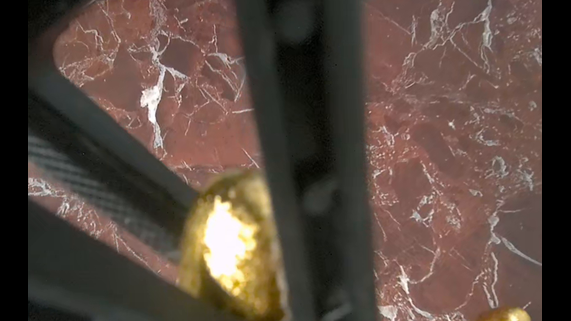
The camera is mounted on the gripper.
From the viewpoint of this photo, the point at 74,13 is 0.056 m away.
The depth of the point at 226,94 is 0.401 m.
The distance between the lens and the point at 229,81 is 0.408 m.
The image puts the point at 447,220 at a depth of 0.339 m.
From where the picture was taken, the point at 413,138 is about 0.372 m away.
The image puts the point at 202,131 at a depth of 0.384 m.
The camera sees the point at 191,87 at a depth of 0.407 m.
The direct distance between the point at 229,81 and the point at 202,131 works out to 0.056 m.
